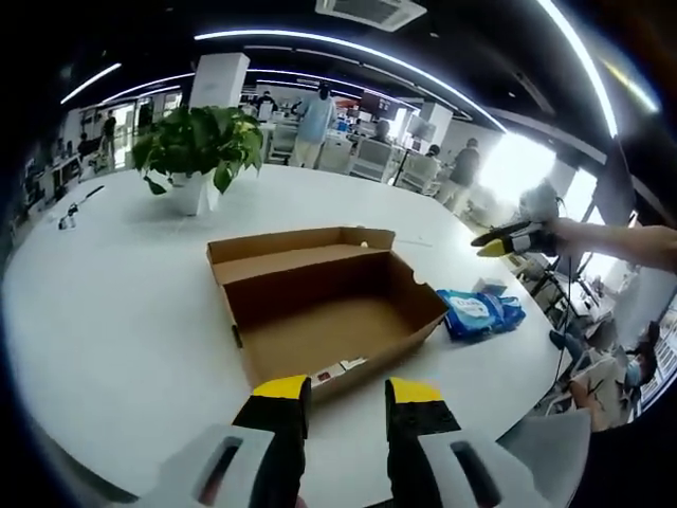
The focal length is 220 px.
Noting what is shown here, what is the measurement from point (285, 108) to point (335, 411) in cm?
613.6

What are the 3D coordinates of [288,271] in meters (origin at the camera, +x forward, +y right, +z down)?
(0.295, -0.082, -0.005)

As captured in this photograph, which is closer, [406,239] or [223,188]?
[223,188]

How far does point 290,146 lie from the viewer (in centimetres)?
262.9

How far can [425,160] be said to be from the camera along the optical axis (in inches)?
104.81

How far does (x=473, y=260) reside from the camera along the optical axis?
2.355ft

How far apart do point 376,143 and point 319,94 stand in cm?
90.3

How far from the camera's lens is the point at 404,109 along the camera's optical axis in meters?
4.436

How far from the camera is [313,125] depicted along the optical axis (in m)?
2.149

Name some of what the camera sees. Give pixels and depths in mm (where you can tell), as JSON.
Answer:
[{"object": "white table", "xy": [106, 306]}, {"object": "brown cardboard shoe box", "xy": [324, 306], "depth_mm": 369}, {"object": "potted green plant", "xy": [199, 148], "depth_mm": 331}]

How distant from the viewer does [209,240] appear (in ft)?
1.368

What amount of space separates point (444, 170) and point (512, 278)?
107.47 inches

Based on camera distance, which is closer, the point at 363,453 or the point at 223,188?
the point at 363,453

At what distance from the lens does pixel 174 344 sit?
234mm

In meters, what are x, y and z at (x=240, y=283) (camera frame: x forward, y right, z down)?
(0.254, -0.134, 0.010)

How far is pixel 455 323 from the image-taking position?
14.80 inches

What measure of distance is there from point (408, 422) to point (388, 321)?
1.062 ft

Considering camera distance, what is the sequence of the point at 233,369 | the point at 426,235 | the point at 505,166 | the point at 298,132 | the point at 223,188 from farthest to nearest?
1. the point at 505,166
2. the point at 298,132
3. the point at 426,235
4. the point at 223,188
5. the point at 233,369
